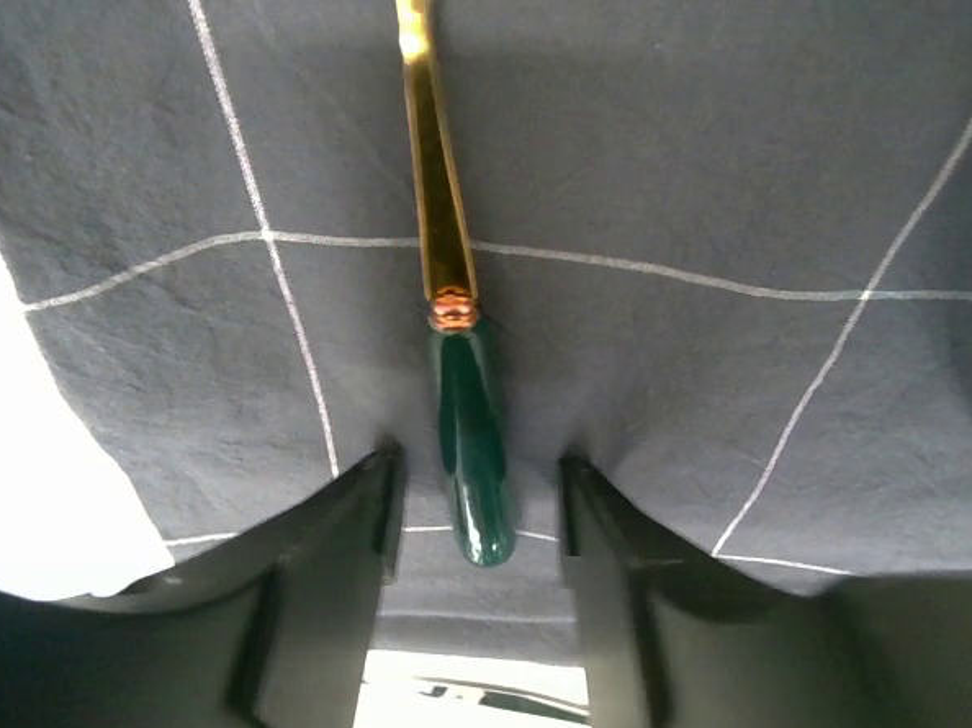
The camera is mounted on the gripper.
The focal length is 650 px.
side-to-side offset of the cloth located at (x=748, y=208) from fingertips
4.2 centimetres to the right.
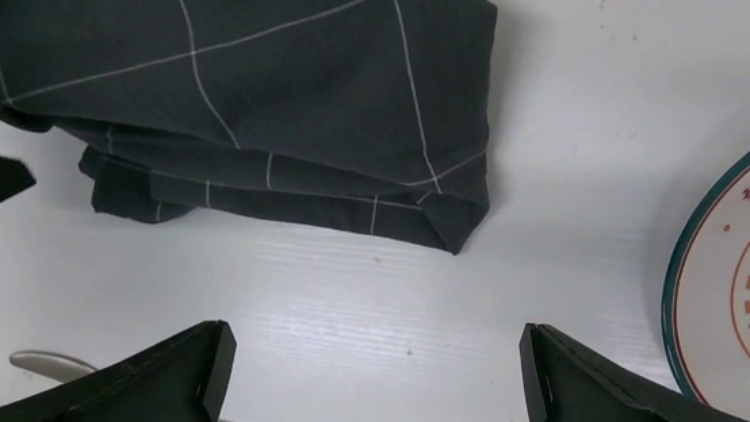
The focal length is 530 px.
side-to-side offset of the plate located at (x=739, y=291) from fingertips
18.5 centimetres to the right.
